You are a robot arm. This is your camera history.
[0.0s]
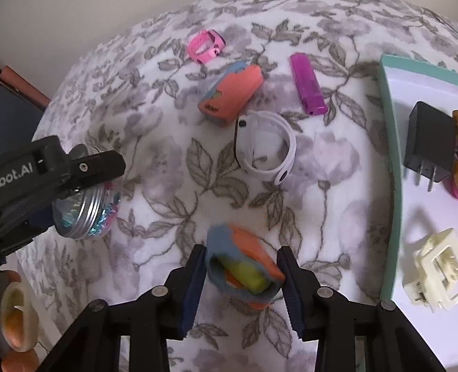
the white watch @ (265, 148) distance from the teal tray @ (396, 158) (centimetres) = 11
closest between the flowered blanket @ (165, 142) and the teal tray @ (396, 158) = teal tray
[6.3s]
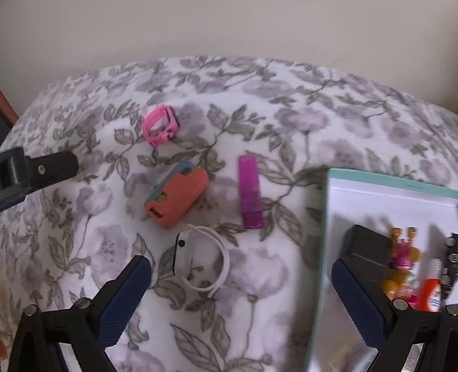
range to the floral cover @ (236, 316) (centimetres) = 17
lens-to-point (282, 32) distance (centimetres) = 31
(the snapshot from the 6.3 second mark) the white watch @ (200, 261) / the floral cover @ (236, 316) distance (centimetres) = 6
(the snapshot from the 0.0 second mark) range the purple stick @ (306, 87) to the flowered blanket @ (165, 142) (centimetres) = 16
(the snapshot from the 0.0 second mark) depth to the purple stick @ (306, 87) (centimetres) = 18
